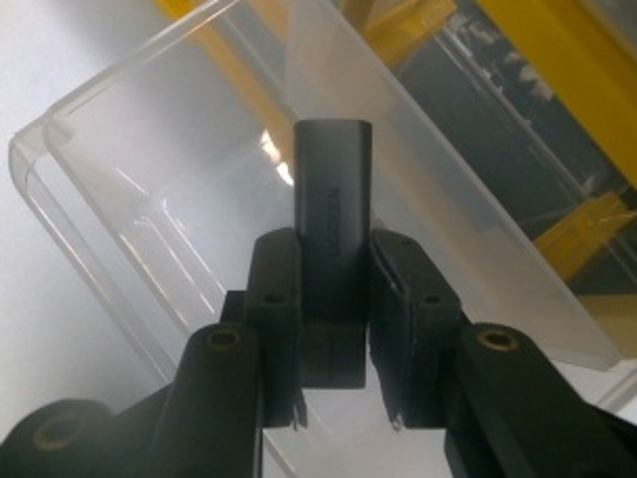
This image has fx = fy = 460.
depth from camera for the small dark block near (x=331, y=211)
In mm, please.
It's about 97 mm away.
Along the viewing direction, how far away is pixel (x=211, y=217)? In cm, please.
About 28.5 cm.
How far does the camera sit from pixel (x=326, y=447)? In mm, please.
Around 273 mm.
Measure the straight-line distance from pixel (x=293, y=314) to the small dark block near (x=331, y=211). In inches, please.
Close to 1.2 in.
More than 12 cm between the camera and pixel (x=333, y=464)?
yes
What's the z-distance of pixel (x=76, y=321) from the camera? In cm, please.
It's roughly 26.7 cm from the lens.
